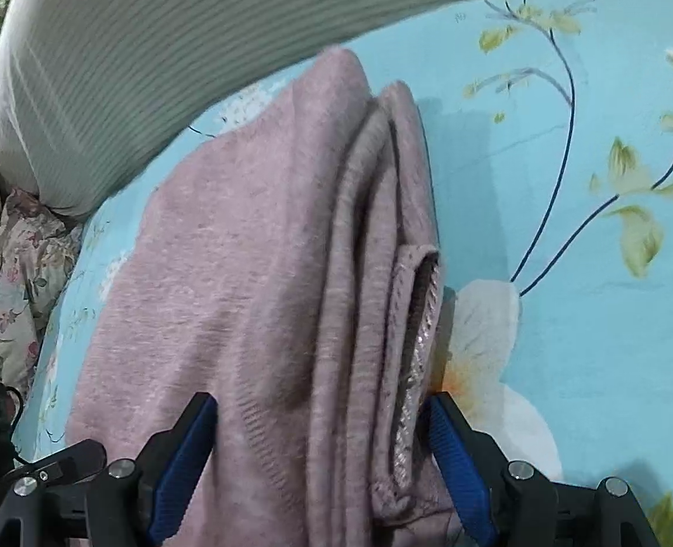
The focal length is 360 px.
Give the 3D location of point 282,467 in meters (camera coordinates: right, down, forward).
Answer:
(-0.014, 0.050, 0.082)

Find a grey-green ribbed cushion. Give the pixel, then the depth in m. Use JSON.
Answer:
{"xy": [149, 35], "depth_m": 0.237}

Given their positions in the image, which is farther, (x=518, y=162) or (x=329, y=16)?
(x=329, y=16)

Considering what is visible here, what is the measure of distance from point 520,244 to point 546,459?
6.6 cm

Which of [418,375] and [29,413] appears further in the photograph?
[29,413]

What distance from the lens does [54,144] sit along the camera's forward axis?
0.374 meters

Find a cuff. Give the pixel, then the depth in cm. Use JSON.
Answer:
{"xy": [418, 340], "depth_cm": 9.7}

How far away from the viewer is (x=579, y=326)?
3.30 inches

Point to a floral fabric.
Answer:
(14,281)

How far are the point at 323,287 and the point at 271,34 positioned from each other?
234 mm

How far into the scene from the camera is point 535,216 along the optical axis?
0.340 ft

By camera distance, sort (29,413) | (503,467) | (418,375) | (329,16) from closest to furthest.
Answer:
(503,467) → (418,375) → (329,16) → (29,413)

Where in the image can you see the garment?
(237, 299)

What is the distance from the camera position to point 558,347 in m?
0.086

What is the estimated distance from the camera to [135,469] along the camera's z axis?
6.3 cm

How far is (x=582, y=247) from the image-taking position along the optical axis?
0.091 metres

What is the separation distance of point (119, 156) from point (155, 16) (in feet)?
0.718

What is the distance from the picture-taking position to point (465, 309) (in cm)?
11.0

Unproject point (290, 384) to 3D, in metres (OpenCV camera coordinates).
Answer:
(-0.012, 0.029, 0.090)

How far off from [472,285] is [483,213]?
26 mm

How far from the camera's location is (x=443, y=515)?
0.082m
